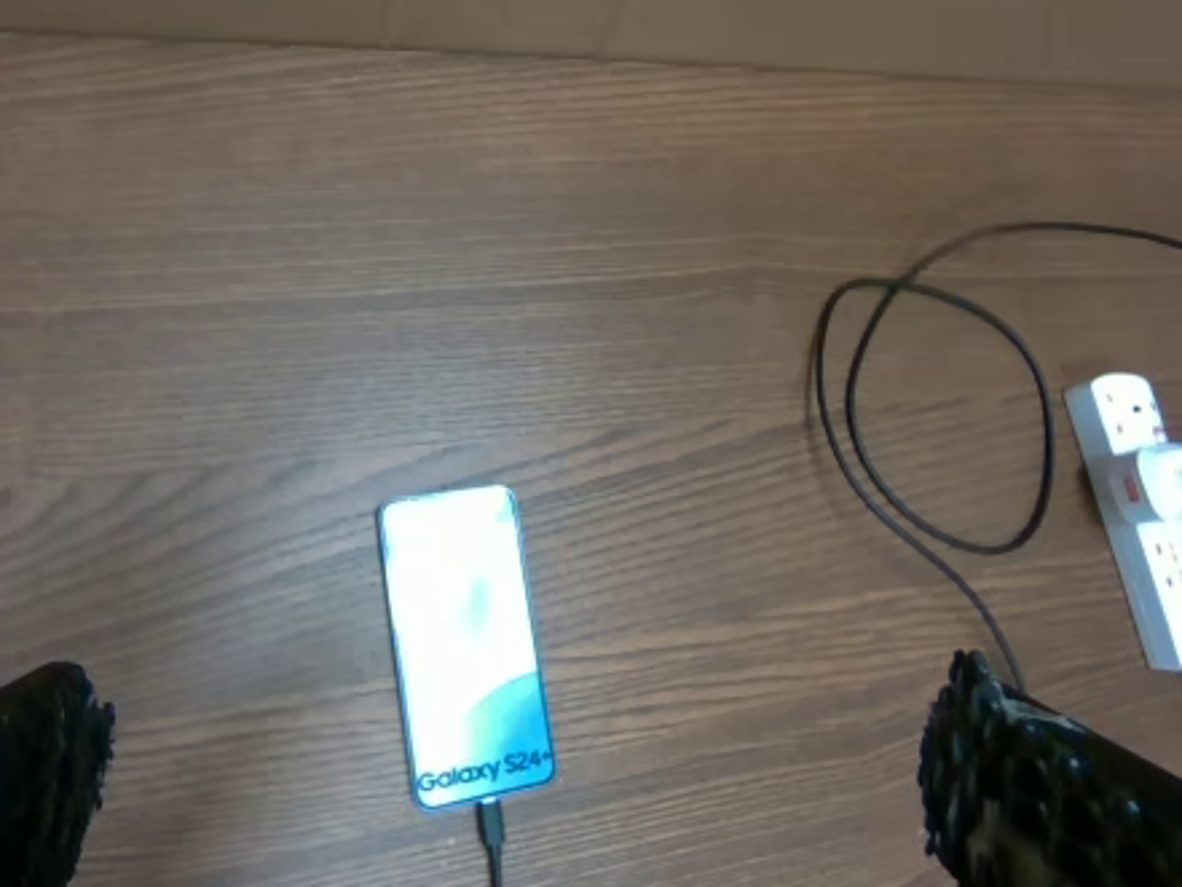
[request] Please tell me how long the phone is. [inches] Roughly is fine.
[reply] ~6 in.
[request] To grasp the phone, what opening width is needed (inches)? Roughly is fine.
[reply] ~3 in.
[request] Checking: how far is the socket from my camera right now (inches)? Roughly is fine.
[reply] ~24 in.
